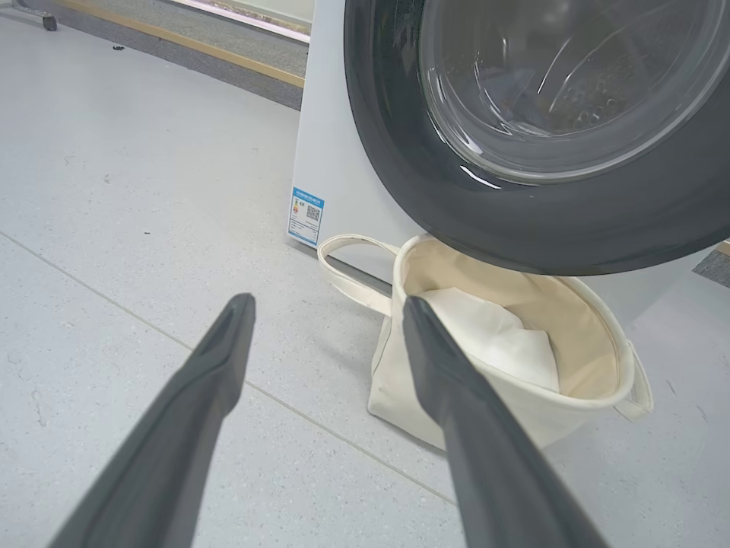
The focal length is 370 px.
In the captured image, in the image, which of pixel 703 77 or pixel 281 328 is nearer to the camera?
pixel 703 77

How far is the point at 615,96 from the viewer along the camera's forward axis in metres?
0.448

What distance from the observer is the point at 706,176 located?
0.414 metres

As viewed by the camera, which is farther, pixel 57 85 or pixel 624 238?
pixel 57 85

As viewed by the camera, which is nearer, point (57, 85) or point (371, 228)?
point (371, 228)

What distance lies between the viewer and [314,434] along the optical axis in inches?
21.54

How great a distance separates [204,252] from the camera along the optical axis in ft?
2.520

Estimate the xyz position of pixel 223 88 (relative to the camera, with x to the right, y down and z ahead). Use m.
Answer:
(-0.560, -0.737, 1.431)

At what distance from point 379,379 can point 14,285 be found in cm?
65.9

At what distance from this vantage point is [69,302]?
0.613m

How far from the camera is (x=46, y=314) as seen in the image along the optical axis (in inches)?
23.11

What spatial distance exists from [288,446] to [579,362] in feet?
1.396

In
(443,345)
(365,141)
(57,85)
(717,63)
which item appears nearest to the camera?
(443,345)

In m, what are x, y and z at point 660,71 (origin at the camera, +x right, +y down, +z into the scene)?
(0.324, -0.222, 0.410)

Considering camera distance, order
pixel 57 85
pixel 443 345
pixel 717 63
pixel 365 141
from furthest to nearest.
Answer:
pixel 57 85, pixel 365 141, pixel 717 63, pixel 443 345

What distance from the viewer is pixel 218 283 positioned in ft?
2.343

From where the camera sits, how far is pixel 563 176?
500 millimetres

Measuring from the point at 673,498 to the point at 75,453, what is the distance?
0.880 metres

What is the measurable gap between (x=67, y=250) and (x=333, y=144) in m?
0.565

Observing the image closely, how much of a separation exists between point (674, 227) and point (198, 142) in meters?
1.124

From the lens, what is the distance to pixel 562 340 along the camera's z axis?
591 millimetres

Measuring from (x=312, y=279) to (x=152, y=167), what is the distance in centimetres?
57.2

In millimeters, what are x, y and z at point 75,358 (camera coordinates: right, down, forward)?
(-447, 132, 547)
